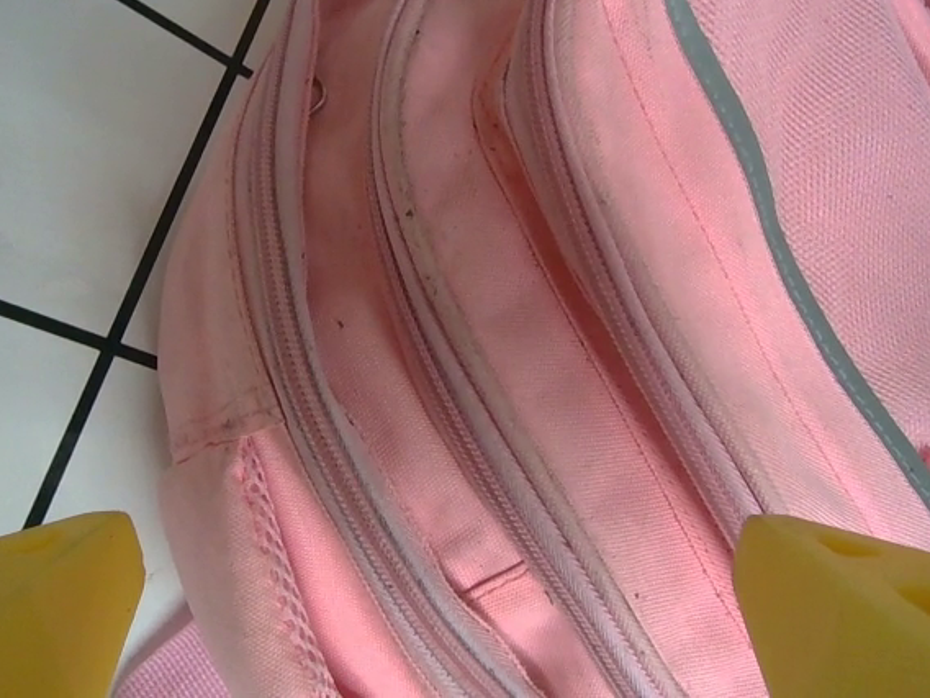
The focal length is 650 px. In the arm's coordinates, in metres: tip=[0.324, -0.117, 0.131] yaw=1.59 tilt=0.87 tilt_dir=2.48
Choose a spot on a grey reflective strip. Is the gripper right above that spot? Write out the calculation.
Grey reflective strip: pixel (696, 46)
Where the gripper would land: (286, 506)
Offset right in the picture ≈ 0.068 m
Offset up in the picture ≈ 0.100 m
Picture right, in the arm's axes = (cos(yaw), sin(yaw)) = (cos(1.59), sin(1.59)) = (-0.019, 1.000)
Picture up, in the arm's axes = (-sin(yaw), cos(yaw)) = (-1.000, -0.019)
Move = offset right × picture right + offset up × picture up = 0.068 × (-0.019, 1.000) + 0.100 × (-1.000, -0.019) = (-0.101, 0.066) m
New position = tip + move = (0.324, -0.117) + (-0.101, 0.066) = (0.223, -0.051) m
Length of the move = √((-0.101)² + 0.066²) = 0.121 m
Lined up (within 0.02 m)? 0.121 ≥ 0.02, so no
